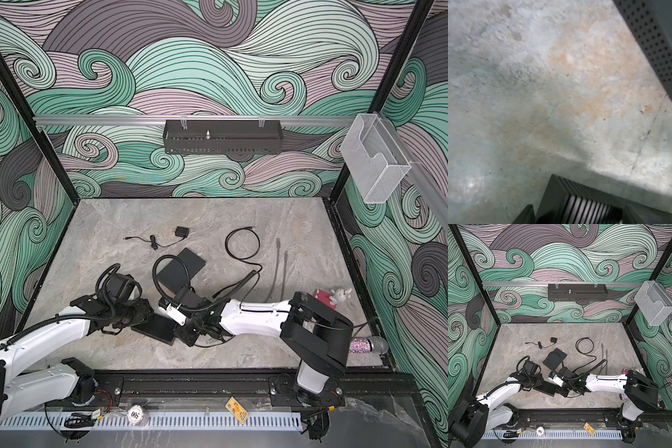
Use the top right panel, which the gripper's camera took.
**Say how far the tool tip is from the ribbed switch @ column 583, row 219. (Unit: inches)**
0.3 in.

